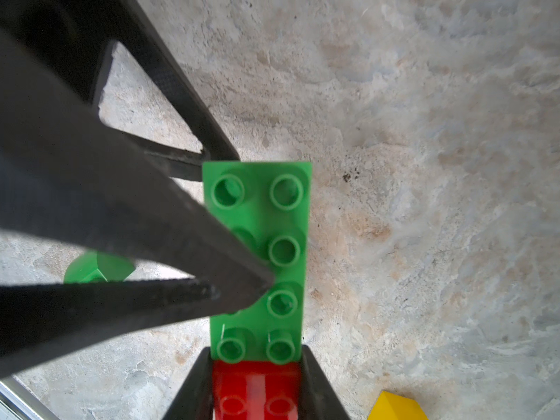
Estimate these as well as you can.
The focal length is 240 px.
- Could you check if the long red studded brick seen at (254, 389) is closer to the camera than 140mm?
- Yes.
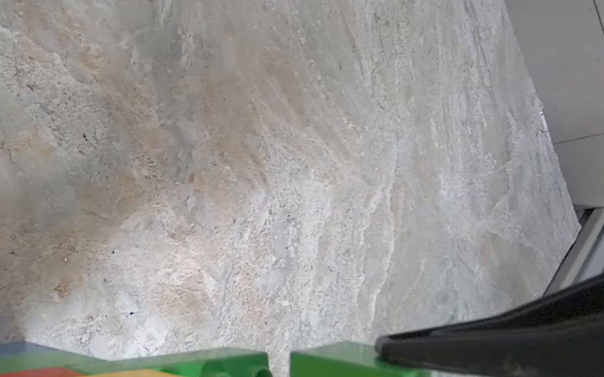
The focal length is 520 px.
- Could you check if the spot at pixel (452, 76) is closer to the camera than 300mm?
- No.
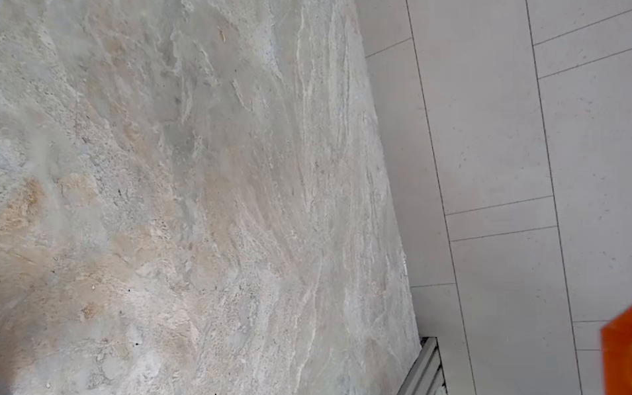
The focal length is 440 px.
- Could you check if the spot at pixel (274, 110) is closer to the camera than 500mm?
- Yes.
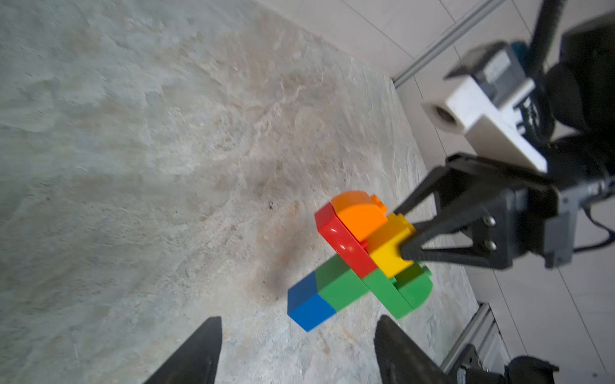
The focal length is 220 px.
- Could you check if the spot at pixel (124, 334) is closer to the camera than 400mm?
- Yes.
